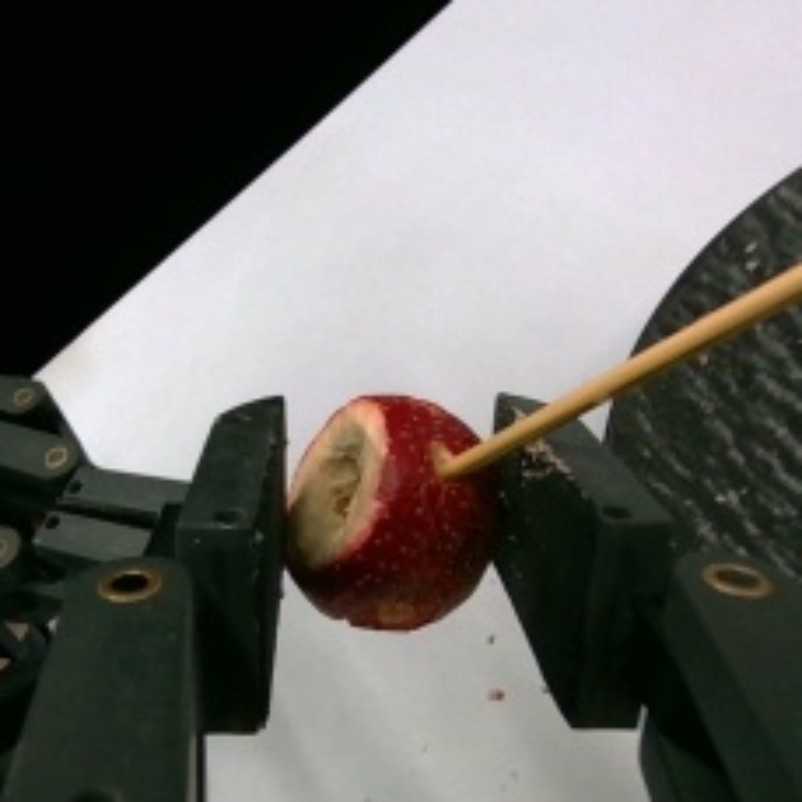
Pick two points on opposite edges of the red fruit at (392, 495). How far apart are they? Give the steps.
True size ≈ 2.7 cm
Opposite edges: (392, 397), (392, 628)
Size in the image = 628 − 397 = 231 px
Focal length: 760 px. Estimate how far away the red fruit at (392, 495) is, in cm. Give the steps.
Distance from the camera = focal length × true size / size in the image = 760 × 2.7 / 231 = 8.9 cm
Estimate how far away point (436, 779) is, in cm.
17.8
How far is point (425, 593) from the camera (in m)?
0.088
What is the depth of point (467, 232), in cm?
30.3
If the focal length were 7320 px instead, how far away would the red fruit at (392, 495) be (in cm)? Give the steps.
Distance from the camera = focal length × true size / size in the image = 7320 × 2.7 / 231 = 85.6 cm
